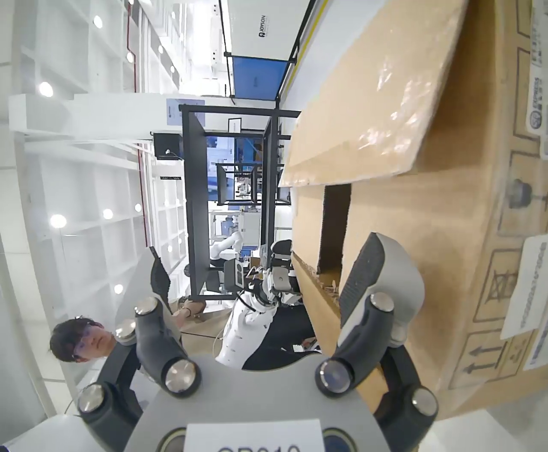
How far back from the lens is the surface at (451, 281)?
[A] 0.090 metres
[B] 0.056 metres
A
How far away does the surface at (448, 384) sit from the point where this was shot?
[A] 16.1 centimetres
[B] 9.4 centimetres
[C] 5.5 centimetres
B
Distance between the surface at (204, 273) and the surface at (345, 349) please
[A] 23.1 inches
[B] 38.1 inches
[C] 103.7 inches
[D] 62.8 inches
B
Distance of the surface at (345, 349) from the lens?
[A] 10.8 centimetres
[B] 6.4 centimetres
B
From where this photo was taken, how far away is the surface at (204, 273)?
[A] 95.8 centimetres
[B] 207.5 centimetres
A
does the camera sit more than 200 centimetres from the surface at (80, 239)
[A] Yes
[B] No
A
